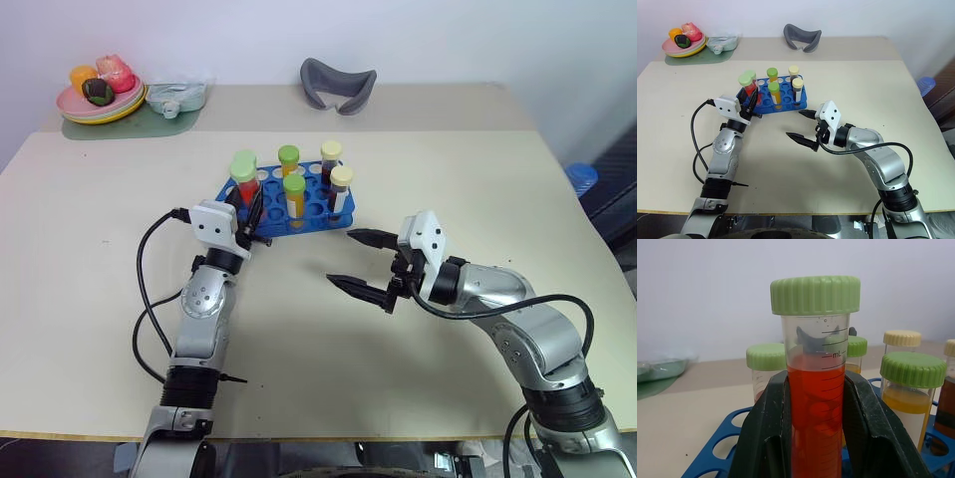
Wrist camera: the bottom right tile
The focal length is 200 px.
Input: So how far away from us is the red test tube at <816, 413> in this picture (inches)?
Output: 3.2
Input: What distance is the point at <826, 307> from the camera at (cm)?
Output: 6.6
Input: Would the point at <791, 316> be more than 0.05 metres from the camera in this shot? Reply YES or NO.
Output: YES
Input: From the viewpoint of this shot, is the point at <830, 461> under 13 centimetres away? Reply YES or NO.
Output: YES
